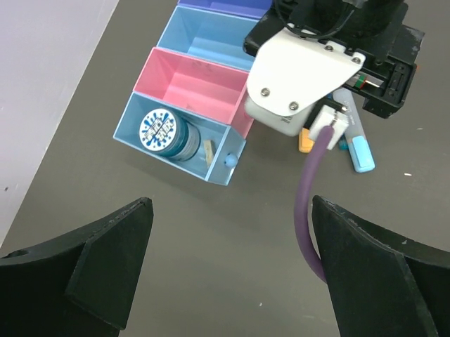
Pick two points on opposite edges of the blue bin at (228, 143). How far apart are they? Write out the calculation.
Physical size: about 18.2 cm
Opposite edges: (123, 113), (237, 162)
Size in pixels = sqrt((237 - 123)^2 + (162 - 113)^2) = 124 px
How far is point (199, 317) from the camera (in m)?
0.378
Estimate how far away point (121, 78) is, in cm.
50.7
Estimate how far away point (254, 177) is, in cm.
39.6
